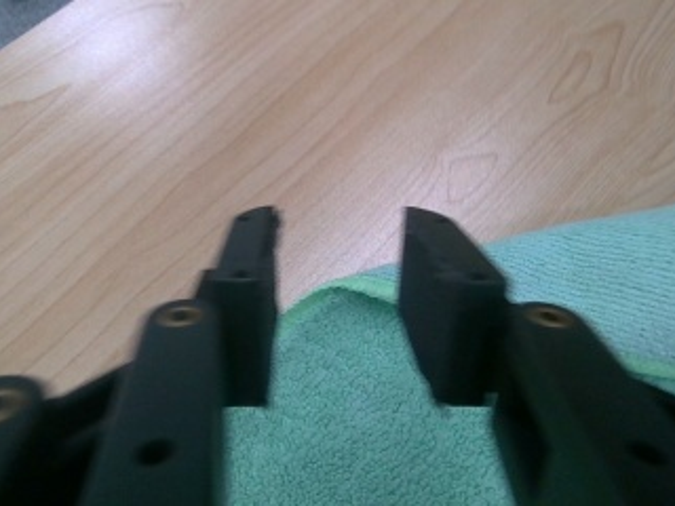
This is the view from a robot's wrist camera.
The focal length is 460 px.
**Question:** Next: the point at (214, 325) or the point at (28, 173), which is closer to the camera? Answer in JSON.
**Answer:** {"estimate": "point at (214, 325)"}

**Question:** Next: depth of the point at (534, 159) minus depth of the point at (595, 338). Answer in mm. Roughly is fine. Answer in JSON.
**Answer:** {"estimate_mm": 119}

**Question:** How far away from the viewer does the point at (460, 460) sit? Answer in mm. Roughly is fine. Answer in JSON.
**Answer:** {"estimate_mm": 150}

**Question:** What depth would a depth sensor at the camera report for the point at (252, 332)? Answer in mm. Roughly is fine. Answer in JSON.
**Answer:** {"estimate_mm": 83}

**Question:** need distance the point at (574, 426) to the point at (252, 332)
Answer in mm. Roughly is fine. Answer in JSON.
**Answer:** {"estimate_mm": 52}

